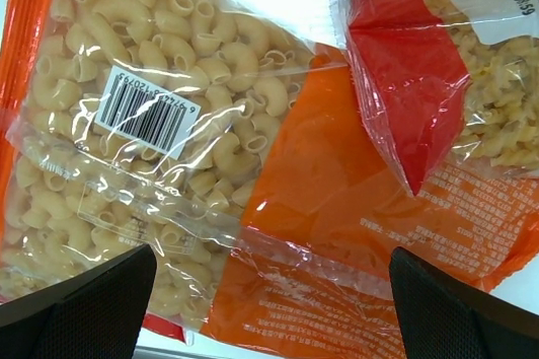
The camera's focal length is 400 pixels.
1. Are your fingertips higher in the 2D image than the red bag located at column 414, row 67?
No.
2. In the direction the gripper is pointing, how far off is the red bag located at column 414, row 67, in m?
0.05m.
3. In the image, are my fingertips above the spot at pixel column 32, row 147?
No.
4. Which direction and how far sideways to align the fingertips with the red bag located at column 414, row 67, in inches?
Right 2in.
